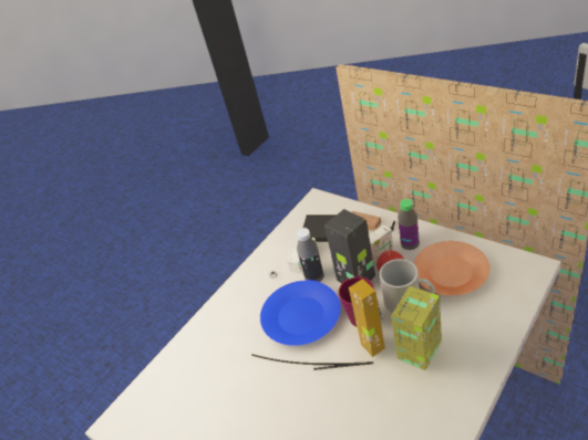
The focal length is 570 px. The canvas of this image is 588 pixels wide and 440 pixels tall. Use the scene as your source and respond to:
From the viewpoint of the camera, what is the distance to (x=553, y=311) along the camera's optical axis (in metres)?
1.805

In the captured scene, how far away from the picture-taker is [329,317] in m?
1.349

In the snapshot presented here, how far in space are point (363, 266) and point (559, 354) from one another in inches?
38.20

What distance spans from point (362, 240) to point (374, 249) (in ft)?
0.398

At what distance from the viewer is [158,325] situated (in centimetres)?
260.9

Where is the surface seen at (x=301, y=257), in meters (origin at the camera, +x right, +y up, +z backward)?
(0.019, -0.090, -1.392)

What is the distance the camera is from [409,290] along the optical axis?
1.179 metres

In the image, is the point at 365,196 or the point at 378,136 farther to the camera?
the point at 365,196

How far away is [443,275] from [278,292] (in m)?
0.405

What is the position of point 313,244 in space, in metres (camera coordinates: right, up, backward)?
(0.048, -0.060, -1.383)

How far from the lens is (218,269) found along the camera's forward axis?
2801mm

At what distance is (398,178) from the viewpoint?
1.831 meters

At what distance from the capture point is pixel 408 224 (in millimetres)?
1412

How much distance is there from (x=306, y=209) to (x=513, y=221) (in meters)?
0.604

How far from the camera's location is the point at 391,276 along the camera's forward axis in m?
1.356

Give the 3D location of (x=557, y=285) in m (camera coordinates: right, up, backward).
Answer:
(0.796, -0.199, -1.724)

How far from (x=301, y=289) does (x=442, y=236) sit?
0.392 m

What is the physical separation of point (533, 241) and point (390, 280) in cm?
56.7

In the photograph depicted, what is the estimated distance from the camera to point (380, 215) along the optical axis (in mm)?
1591
